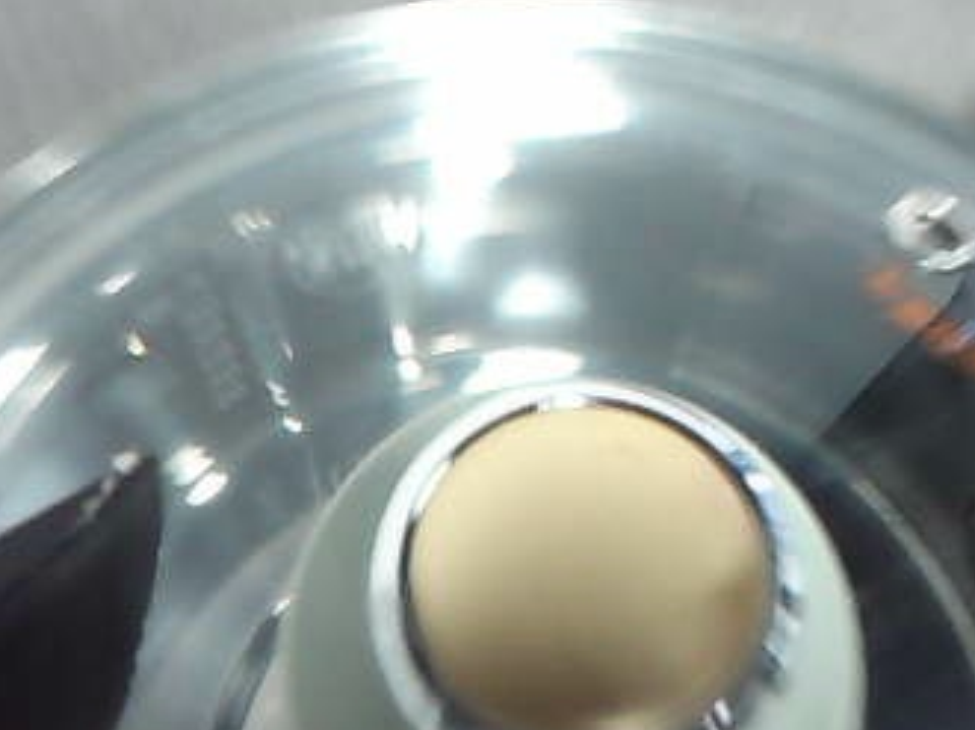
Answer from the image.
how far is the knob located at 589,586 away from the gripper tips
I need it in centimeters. 1.3
